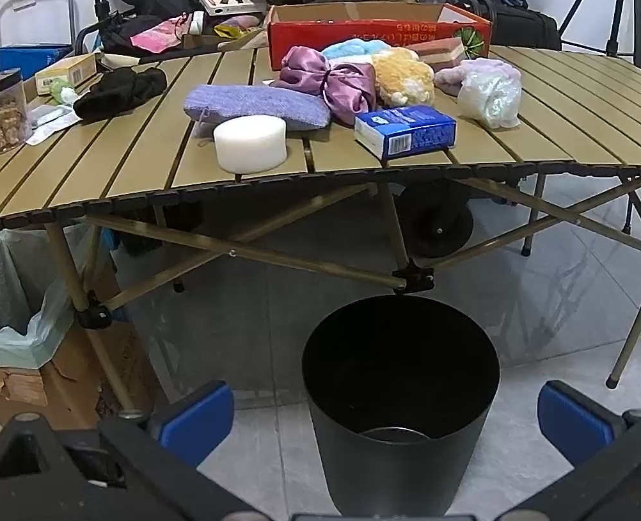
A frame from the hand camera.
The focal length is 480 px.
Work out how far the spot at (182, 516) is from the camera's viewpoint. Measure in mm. 63 mm
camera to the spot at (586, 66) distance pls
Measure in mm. 725 mm
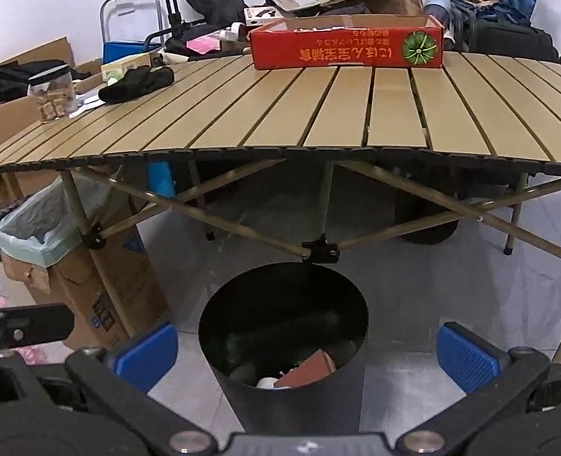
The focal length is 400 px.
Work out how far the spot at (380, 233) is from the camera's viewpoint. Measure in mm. 503 mm
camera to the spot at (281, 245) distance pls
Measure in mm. 534 mm
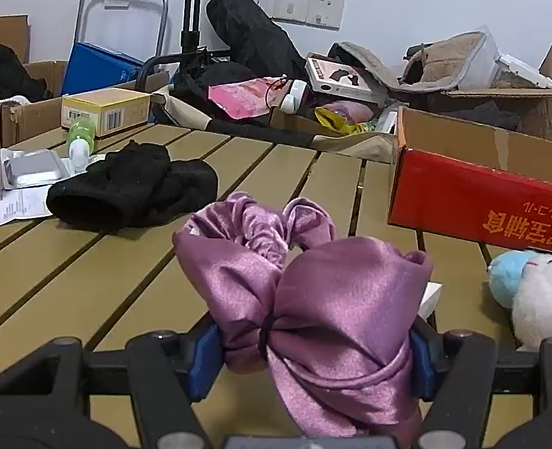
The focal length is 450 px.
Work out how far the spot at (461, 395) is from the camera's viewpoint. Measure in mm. 73 mm
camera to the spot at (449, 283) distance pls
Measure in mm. 314 mm
